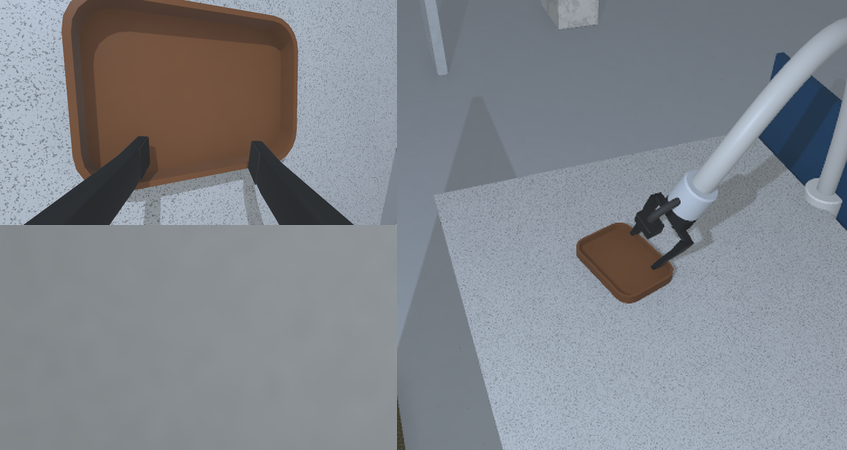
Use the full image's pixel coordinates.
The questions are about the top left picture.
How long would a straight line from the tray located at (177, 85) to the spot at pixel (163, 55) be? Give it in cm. approx. 2.5 cm
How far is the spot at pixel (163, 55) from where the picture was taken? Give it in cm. approx. 13.0 cm
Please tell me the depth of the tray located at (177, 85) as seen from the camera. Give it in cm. approx. 13.5 cm
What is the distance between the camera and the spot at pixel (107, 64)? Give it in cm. approx. 11.8 cm
